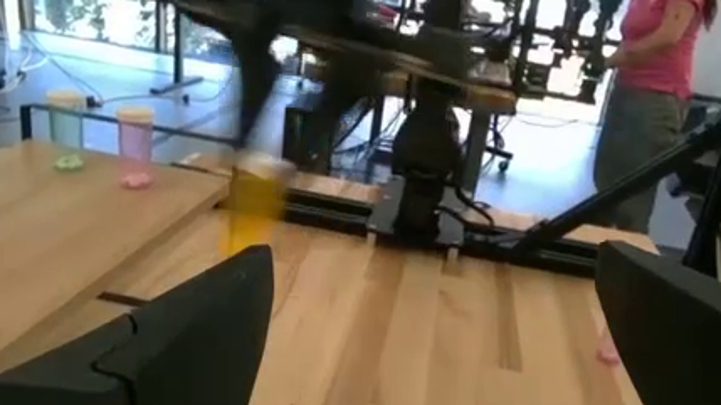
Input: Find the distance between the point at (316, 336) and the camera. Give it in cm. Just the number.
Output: 52.9
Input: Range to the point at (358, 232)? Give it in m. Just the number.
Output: 0.739
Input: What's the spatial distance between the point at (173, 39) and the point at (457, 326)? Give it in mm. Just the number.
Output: 4469
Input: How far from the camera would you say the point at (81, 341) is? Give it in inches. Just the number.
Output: 2.7
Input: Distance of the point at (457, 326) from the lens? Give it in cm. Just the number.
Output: 57.0
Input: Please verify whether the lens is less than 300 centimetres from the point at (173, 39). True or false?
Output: false
